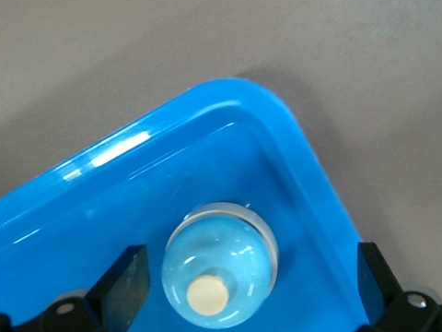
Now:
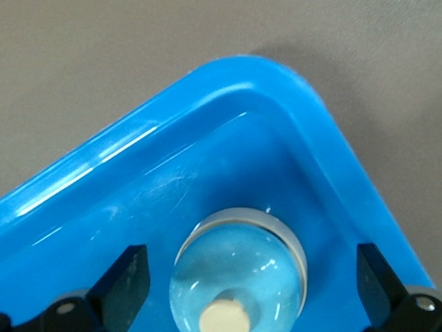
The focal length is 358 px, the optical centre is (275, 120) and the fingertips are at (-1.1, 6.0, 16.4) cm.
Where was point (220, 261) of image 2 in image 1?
[206, 245]
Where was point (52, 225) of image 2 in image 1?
[57, 214]
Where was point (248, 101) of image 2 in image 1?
[234, 115]
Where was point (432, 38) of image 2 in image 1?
[388, 69]
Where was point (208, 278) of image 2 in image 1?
[195, 259]
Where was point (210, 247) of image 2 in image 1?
[197, 234]
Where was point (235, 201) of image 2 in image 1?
[219, 197]
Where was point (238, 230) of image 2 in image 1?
[222, 220]
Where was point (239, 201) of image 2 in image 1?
[223, 197]
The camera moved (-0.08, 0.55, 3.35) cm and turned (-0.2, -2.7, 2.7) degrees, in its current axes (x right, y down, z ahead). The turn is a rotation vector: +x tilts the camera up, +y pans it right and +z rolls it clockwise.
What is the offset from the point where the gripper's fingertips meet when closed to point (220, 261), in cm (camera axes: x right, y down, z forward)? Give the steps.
Same point in image 1: (206, 245)
Lens distortion: small
With the camera's turn undone = (206, 245) rotated by (0.2, 2.7, -2.7) degrees = (229, 245)
Disparity in y = 245 − 261 = -16 px
Pixels from centre = 245 − 120 = 125 px
Depth = (focal length × move down − pixels from centre × move ahead) / disparity = (358 × 0.55 − 125 × 3.35) / (-16) = (196.9 − 418.75) / (-16) = -221.85 / (-16) = 13.9 cm
Right of the camera = (x − centre x) × depth / focal length = (220 − 275) × 13.9 / 358 = -2.1 cm
Down from the camera = (y − centre y) × depth / focal length = (261 − 120) × 13.9 / 358 = 5.5 cm
Offset = (right, down, depth) − fingertips = (-2.1, 5.5, 13.9) − (-1.1, 6.0, 16.4) = (-1.0, -0.5, -2.5) cm
If I closed now, would that point be between the fingertips? yes
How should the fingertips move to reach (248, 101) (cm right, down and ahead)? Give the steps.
Same point in image 1: (234, 115)
Lens distortion: small
With the camera's turn undone = (234, 115) rotated by (0.2, 2.7, -2.7) degrees = (251, 115)
Disparity in y = 115 − 101 = 14 px
Pixels from centre = 115 − 120 = -5 px
Depth = (focal length × move down − pixels from centre × move ahead) / disparity = (358 × 0.55 − (-5) × 3.35) / 14 = (196.9 − (-16.75)) / 14 = 213.65 / 14 = 15.3 cm
Right of the camera = (x − centre x) × depth / focal length = (248 − 275) × 15.3 / 358 = -1.2 cm
Down from the camera = (y − centre y) × depth / focal length = (101 − 120) × 15.3 / 358 = -0.8 cm
Offset = (right, down, depth) − fingertips = (-1.2, -0.8, 15.3) − (-1.1, 6.0, 16.4) = (-0.1, -6.8, -1.1) cm
If I closed now, would that point be between the fingertips? no
